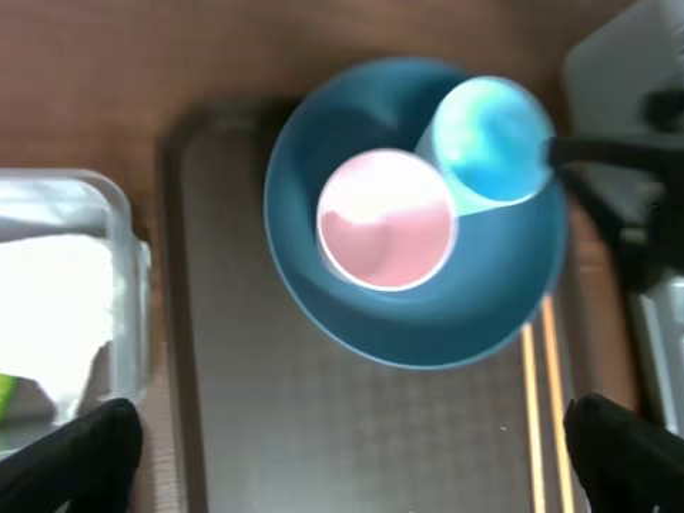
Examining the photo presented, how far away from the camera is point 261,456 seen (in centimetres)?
30.0

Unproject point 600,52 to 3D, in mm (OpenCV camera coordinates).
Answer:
(202, -160, 353)

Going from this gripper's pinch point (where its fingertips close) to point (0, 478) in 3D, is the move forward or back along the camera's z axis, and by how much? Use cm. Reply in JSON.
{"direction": "back", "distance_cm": 3.2}

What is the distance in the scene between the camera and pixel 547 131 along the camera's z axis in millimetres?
274

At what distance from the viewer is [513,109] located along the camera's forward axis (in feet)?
0.923

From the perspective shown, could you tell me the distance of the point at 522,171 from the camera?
0.283 meters

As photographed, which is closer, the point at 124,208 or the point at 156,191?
the point at 124,208

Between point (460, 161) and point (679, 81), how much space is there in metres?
0.149

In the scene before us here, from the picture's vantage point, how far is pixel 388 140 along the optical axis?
1.133 ft

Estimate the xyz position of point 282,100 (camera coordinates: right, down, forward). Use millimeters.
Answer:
(-42, -113, 335)

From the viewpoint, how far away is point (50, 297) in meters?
0.274

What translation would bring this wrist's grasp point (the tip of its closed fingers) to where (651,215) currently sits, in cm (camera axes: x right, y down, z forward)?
(11.8, -5.0, 7.9)

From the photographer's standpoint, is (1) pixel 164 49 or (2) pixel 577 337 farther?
(2) pixel 577 337

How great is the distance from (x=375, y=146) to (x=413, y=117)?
0.035 m

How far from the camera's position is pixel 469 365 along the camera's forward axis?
336mm

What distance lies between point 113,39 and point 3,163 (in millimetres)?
110

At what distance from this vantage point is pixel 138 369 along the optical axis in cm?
28.8

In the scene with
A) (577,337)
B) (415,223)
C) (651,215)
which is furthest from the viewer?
(577,337)

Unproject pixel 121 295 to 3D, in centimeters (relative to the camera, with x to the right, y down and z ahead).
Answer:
(-10.2, 1.8, 21.7)

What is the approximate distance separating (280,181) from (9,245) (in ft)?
0.545

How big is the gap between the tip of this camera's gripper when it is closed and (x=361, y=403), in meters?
0.233

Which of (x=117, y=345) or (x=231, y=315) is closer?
(x=117, y=345)

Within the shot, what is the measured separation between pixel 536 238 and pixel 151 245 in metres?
0.261

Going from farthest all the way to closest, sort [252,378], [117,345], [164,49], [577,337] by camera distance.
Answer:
[577,337] → [164,49] → [252,378] → [117,345]

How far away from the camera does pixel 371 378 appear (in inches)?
12.66

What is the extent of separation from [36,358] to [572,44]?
46.6 centimetres

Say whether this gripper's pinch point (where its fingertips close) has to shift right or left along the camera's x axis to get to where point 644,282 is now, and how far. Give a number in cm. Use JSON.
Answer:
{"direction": "right", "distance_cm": 12.3}
